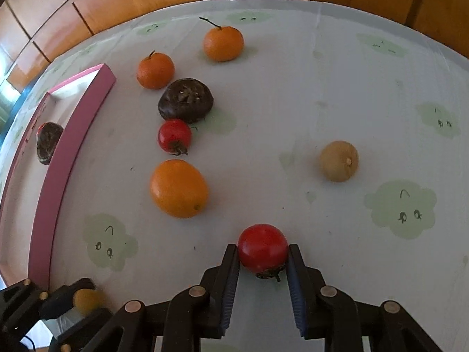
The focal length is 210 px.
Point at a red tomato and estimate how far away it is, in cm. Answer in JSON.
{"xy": [262, 246], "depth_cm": 10.5}
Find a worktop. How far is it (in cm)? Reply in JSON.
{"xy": [370, 96], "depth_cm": 16.2}
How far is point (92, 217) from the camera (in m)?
0.143
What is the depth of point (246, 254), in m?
0.107
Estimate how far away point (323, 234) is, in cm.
12.9
